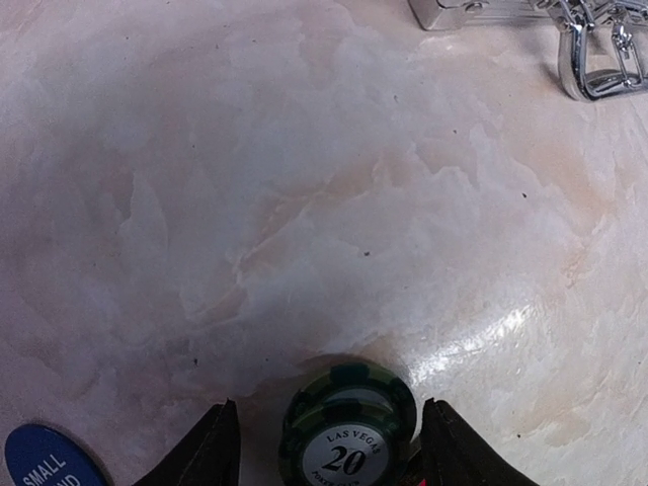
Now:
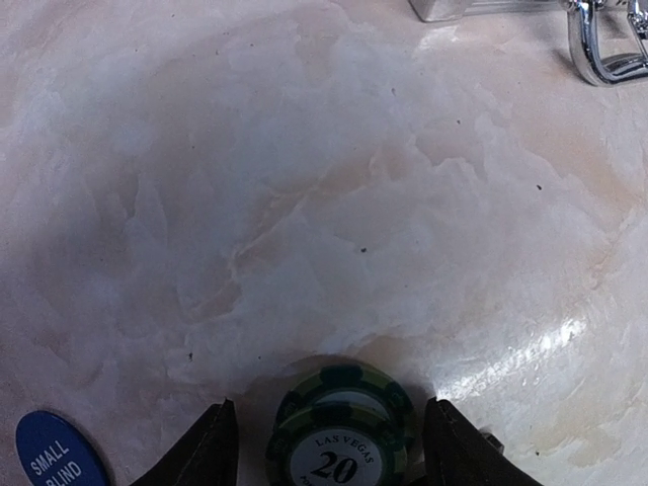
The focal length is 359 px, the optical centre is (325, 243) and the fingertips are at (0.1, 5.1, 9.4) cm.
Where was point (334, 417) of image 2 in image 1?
[345, 414]
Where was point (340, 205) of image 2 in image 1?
[345, 209]
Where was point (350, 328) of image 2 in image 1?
[355, 328]
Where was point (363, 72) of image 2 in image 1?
[367, 77]
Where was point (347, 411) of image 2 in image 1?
[357, 407]
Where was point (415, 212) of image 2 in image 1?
[415, 217]
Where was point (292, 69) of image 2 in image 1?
[296, 69]
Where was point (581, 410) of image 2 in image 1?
[556, 396]
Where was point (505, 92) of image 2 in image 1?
[497, 104]
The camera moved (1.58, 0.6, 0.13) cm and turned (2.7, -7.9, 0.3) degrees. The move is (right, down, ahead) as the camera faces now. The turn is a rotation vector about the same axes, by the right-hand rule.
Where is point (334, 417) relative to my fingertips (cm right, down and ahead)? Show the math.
Match in image 1: (345, 414)
Lens distortion: noticeable, but triangulation still works here
Without the rotation = (345, 414) rotated by (-2.7, 7.9, -0.3) degrees = (397, 438)
Parallax in x = 397 - 334 = 63 px
Pixels from centre = 397 - 325 = 72 px
Depth = (focal length * move right - pixels from centre * move ahead) / parallax = (359 * 1.58 - 72 * 0.13) / 63 = (567.22 - 9.36) / 63 = 557.86 / 63 = 8.9 cm
Right of the camera ~ 0.3 cm
Down from the camera ~ 4.7 cm
Offset = (right, down, depth) - fingertips = (0.3, 4.7, 8.9) - (0.1, 5.1, 9.4) = (0.2, -0.4, -0.5) cm
If I closed now, would that point be between the fingertips? yes
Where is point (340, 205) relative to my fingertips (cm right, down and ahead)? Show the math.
Match in image 1: (345, 209)
Lens distortion: small
Without the rotation = (345, 209) rotated by (-2.7, 7.9, -0.3) degrees = (395, 225)
Parallax in x = 395 - 340 = 55 px
Pixels from centre = 395 - 325 = 70 px
Depth = (focal length * move right - pixels from centre * move ahead) / parallax = (359 * 1.58 - 70 * 0.13) / 55 = (567.22 - 9.1) / 55 = 558.12 / 55 = 10.1 cm
Right of the camera = (x - centre x) * depth / focal length = (340 - 325) * 10.1 / 359 = 0.4 cm
Down from the camera = (y - centre y) * depth / focal length = (205 - 243) * 10.1 / 359 = -1.1 cm
Offset = (right, down, depth) - fingertips = (0.4, -1.1, 10.1) - (0.1, 5.1, 9.4) = (0.3, -6.2, 0.7) cm
If I closed now, would that point be between the fingertips? no
